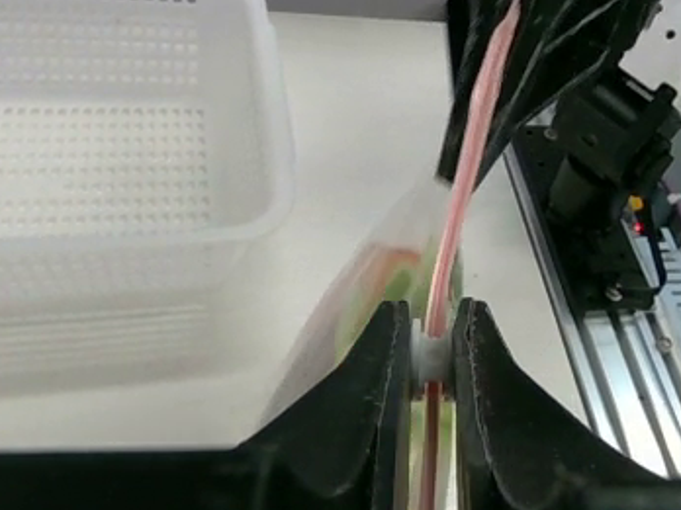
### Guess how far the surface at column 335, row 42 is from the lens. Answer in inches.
About 29 in from the camera.

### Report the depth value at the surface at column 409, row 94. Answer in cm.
Maybe 70 cm.

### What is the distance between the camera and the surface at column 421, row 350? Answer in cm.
Estimated at 14 cm.

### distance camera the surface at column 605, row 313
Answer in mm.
It's 572 mm away.

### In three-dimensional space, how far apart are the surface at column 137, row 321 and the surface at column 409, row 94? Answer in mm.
327 mm or so.

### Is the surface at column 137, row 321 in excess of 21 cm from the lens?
yes

